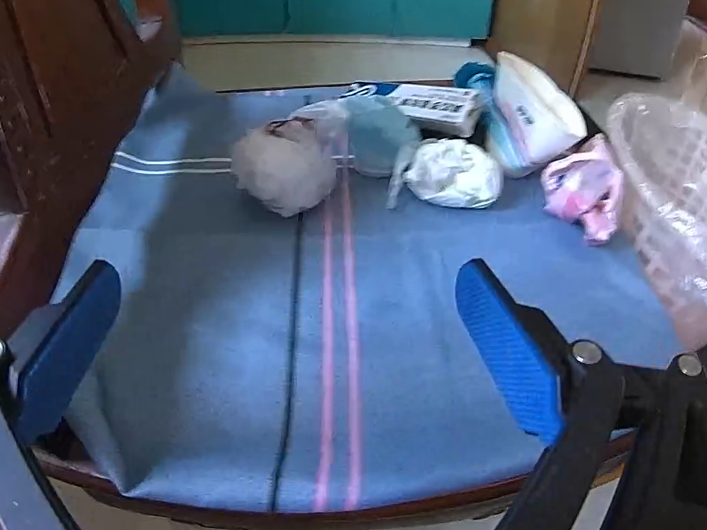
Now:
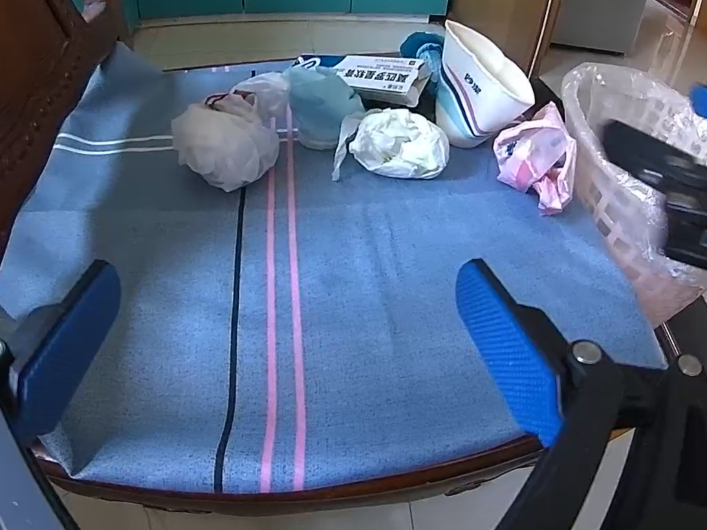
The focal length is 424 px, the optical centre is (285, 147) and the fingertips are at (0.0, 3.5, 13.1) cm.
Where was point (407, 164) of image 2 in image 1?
[460, 194]
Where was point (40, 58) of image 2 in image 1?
[98, 76]
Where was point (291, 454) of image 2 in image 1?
[345, 474]
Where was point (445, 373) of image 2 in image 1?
[488, 397]
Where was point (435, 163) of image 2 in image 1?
[488, 194]
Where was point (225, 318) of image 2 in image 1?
[281, 341]
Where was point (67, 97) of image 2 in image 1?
[124, 115]
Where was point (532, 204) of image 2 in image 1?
[578, 235]
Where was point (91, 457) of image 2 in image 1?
[144, 475]
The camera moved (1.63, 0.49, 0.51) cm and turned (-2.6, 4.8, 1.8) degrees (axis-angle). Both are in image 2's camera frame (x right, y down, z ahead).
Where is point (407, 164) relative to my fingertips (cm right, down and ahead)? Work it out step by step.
In image 1: (460, 194)
Lens distortion: too large to triangulate
Depth ≈ 29.7 cm
Right of the camera ≈ 8.8 cm
Down from the camera ≈ 1.2 cm
Offset = (right, down, depth) − fingertips = (8.8, 1.2, 29.7) − (0.0, 3.5, 13.1) = (8.8, -2.3, 16.6) cm
Is that point where the fingertips would close? no
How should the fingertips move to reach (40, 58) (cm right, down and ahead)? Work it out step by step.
In image 1: (98, 76)
Lens distortion: too large to triangulate
Depth ≈ 26.1 cm
Right of the camera ≈ -17.4 cm
Down from the camera ≈ -6.3 cm
Offset = (right, down, depth) − fingertips = (-17.4, -6.3, 26.1) − (0.0, 3.5, 13.1) = (-17.4, -9.8, 13.0) cm
Is that point where the fingertips would close? no
